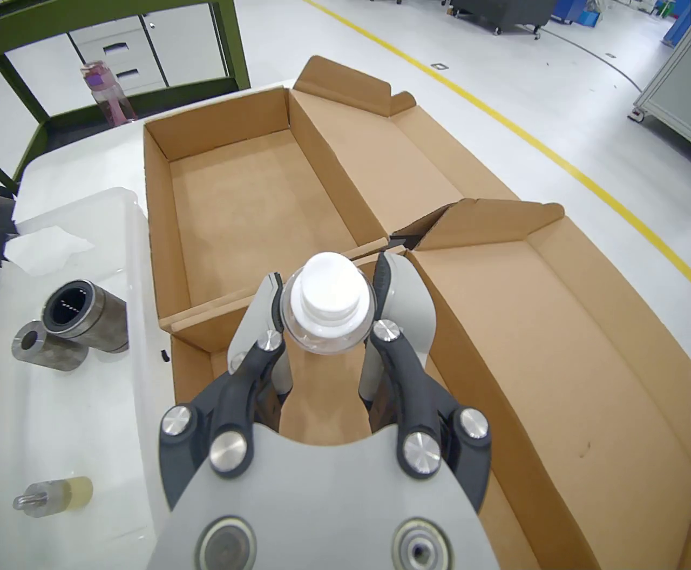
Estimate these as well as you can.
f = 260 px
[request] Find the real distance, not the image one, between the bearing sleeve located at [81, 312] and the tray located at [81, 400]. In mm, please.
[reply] 106 mm
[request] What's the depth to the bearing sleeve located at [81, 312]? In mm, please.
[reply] 208 mm
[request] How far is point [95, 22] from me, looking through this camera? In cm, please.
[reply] 42.6 cm
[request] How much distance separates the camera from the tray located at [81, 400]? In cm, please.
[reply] 23.9 cm
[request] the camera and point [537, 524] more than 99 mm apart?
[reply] yes
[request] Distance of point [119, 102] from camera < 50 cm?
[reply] no
